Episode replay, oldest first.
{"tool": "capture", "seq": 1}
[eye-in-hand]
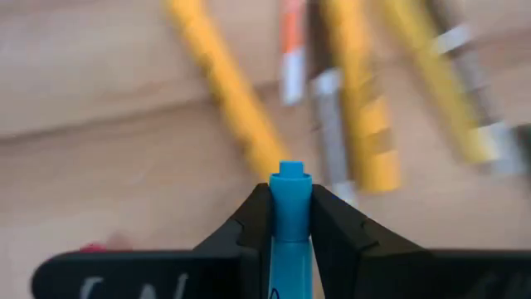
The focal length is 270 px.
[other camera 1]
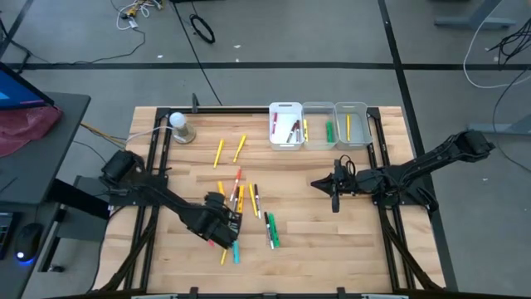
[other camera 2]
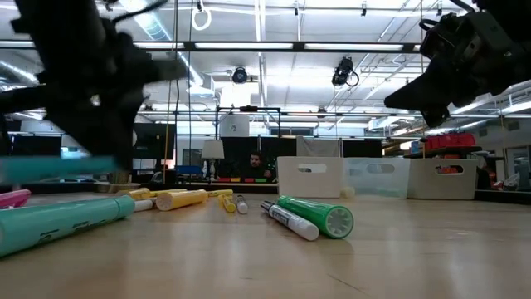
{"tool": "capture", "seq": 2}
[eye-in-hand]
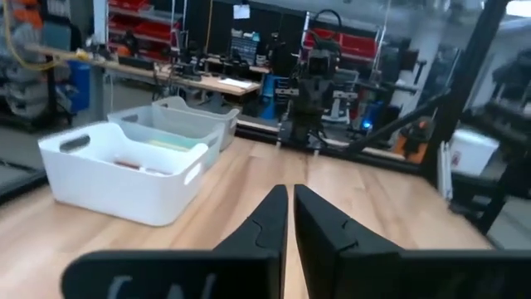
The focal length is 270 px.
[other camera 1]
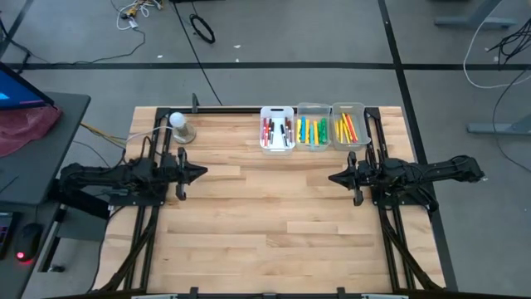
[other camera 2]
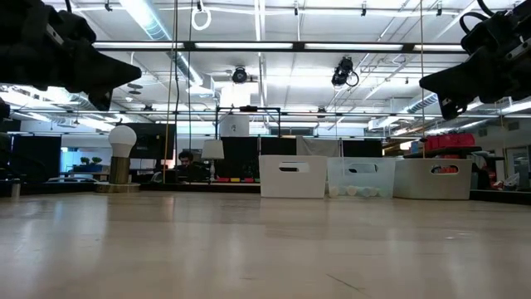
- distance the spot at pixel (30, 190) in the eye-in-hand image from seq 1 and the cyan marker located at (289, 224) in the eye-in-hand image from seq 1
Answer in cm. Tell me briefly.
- ~13.8 centimeters
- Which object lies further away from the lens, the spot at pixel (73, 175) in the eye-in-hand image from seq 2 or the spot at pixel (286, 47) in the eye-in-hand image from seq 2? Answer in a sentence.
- That would be the spot at pixel (286, 47) in the eye-in-hand image from seq 2.
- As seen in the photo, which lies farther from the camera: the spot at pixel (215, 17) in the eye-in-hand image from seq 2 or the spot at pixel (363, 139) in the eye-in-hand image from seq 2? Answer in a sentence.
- I'd go with the spot at pixel (215, 17) in the eye-in-hand image from seq 2.
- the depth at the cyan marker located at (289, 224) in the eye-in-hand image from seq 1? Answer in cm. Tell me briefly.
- Close to 9.3 centimeters.
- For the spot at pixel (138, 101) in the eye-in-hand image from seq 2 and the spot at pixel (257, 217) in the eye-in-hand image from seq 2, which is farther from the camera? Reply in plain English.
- Looks like the spot at pixel (138, 101) in the eye-in-hand image from seq 2.
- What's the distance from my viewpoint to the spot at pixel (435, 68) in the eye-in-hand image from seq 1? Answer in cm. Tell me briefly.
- Depth: 15.5 centimeters.
